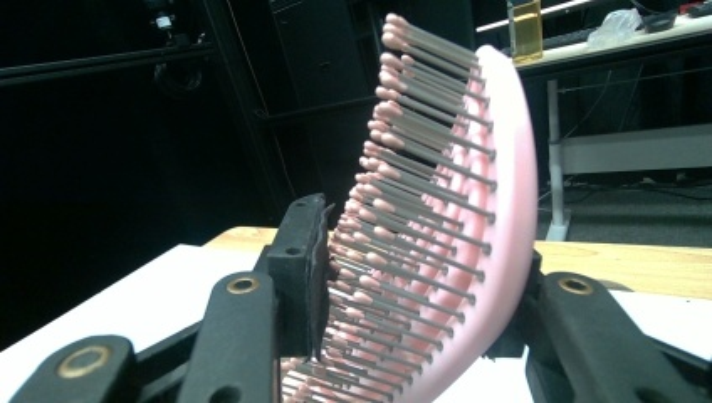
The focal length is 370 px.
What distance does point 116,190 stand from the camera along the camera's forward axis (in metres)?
1.087

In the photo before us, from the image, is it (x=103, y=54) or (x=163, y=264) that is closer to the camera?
(x=163, y=264)

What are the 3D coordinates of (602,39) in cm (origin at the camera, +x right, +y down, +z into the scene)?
(62.7, -41.3, 91.5)

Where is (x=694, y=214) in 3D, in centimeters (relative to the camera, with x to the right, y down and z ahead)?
(130.3, 4.4, 138.7)

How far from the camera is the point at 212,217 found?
4.437 ft

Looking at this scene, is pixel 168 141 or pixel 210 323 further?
pixel 168 141

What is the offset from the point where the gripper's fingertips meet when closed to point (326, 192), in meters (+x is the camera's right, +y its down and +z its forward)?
(-0.132, -0.054, 1.509)

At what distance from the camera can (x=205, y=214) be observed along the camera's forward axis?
132.8cm

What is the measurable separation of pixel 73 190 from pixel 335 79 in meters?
0.931

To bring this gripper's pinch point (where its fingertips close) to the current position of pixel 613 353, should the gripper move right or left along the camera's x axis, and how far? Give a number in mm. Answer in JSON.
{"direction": "right", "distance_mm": 30}

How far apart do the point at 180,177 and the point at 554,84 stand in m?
1.351

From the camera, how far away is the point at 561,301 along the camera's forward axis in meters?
0.067

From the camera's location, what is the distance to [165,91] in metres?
1.178

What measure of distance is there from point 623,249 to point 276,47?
4.019 feet

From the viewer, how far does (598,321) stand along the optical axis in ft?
0.201

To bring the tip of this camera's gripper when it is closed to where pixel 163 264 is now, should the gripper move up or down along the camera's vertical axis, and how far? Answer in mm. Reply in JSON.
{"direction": "down", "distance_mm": 79}

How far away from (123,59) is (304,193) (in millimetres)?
784

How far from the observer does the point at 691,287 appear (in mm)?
274

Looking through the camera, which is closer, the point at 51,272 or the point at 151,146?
the point at 51,272

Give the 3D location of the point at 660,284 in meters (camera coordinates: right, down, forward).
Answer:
(0.240, 0.064, 0.283)

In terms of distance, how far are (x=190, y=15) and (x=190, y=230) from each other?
28.57 inches

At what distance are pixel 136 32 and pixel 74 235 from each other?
633mm

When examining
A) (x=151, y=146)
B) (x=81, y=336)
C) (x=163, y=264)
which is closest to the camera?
(x=81, y=336)

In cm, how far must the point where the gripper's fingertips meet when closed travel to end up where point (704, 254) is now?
34.7

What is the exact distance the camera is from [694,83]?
1.200 metres

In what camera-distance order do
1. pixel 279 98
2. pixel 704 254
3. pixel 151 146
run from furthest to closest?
pixel 279 98 > pixel 151 146 > pixel 704 254

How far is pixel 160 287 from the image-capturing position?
446 millimetres
